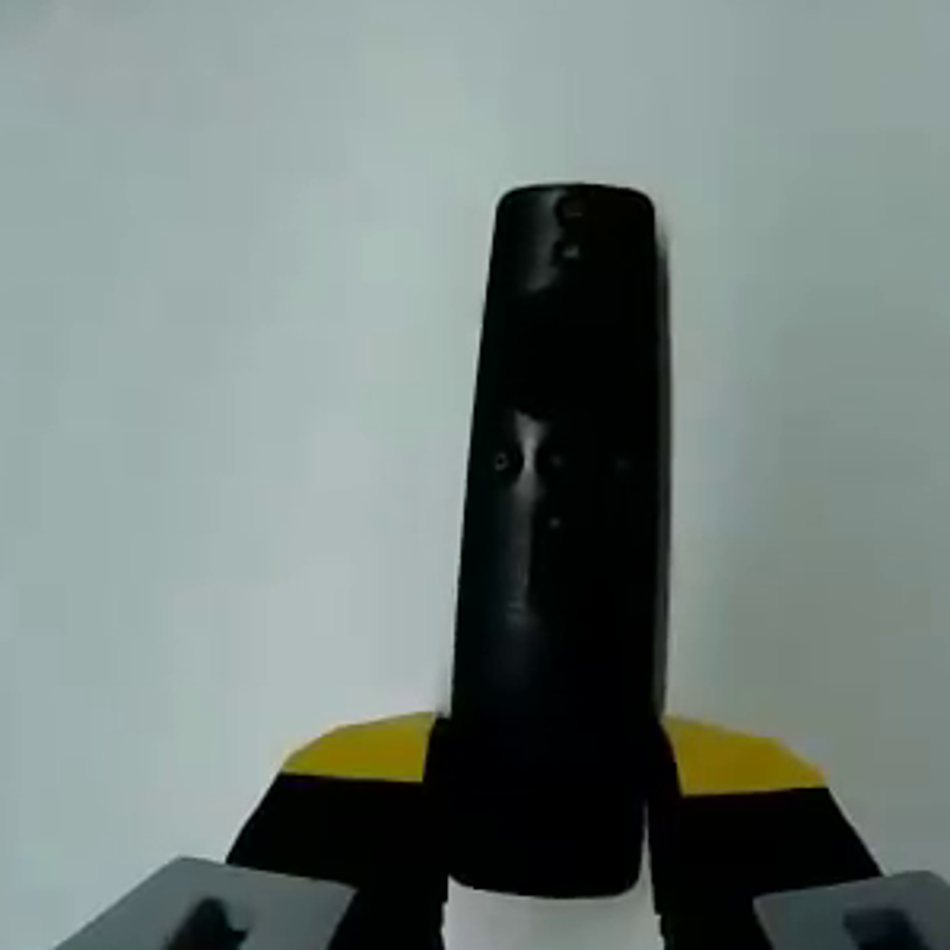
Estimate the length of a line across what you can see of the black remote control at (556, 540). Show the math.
Real span: about 3.7 cm
Endpoints: (466, 530), (661, 552)
Span in pixels = sqrt((661 - 466)^2 + (552 - 530)^2) = 196 px
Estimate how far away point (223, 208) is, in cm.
17.8
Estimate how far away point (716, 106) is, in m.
0.18
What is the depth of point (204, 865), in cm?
5.3
